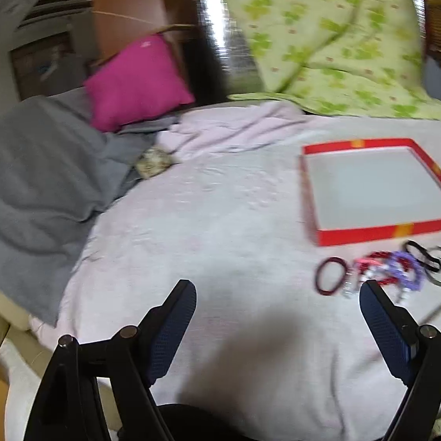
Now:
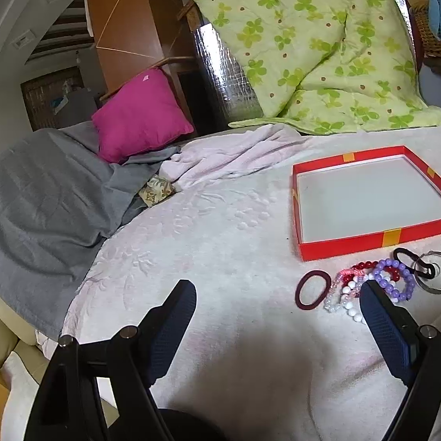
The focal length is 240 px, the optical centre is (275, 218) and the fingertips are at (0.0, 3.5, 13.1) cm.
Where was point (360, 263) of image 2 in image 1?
[375, 252]
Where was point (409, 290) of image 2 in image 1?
[418, 281]
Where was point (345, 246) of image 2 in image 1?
[360, 234]
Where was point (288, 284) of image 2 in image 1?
[305, 269]
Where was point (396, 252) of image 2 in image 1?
[406, 244]
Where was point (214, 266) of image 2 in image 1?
[226, 248]
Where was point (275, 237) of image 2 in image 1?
[288, 220]
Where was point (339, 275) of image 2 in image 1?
[356, 263]
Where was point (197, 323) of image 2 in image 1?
[213, 308]
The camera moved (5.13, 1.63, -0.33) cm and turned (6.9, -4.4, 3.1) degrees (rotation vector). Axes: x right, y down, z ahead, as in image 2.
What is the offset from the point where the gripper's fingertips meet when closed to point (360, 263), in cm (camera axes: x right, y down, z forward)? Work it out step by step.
In image 1: (375, 252)
Lens distortion: small
Without the rotation = (375, 252) rotated by (-6.9, 4.4, -3.1) degrees = (403, 278)
Shift in x = 403 - 360 = 43 px
Pixels from centre = 403 - 275 = 128 px
Depth = (focal length * move right - pixels from centre * move ahead) / shift = (240 * 5.13 - 128 * (-0.33)) / 43 = (1231.2 - (-42.24)) / 43 = 1273.44 / 43 = 29.6 cm
Right of the camera ≈ 11.1 cm
Down from the camera ≈ 5.9 cm
From the fingertips = (right, down, depth) - fingertips = (11.1, 5.9, 29.6) - (0.0, 3.5, 13.1) = (11.1, 2.4, 16.5) cm
Would the fingertips close on that exact spot? no
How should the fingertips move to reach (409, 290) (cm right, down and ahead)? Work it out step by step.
In image 1: (418, 281)
Lens distortion: too large to triangulate
Depth by eye ≈ 23.3 cm
Right of the camera ≈ 15.1 cm
Down from the camera ≈ 8.1 cm
From the fingertips = (right, down, depth) - fingertips = (15.1, 8.1, 23.3) - (0.0, 3.5, 13.1) = (15.1, 4.6, 10.2) cm
Would the fingertips close on that exact spot? no
